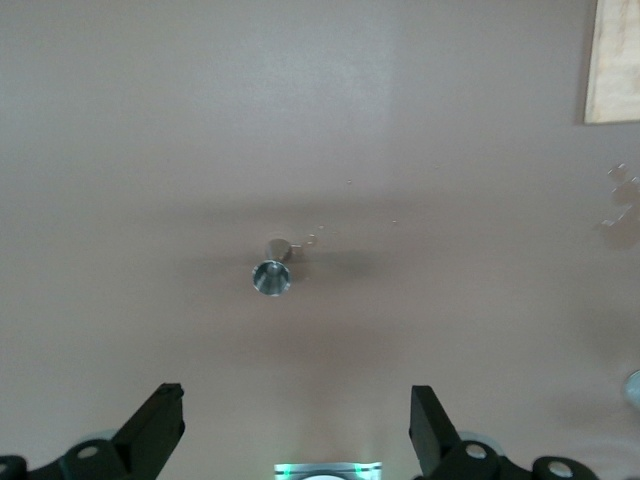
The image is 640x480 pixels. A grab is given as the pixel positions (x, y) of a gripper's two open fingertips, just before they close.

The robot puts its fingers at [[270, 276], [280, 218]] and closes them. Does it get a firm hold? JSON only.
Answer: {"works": false, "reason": "finger_hits_object"}

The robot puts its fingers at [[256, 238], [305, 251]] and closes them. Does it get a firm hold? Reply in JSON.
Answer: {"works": false, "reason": "misses"}

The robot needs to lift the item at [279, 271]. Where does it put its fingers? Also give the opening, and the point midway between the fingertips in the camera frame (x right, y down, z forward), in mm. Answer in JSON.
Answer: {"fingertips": [[249, 266], [297, 278]], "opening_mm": 72, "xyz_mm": [-73, 41, 571]}

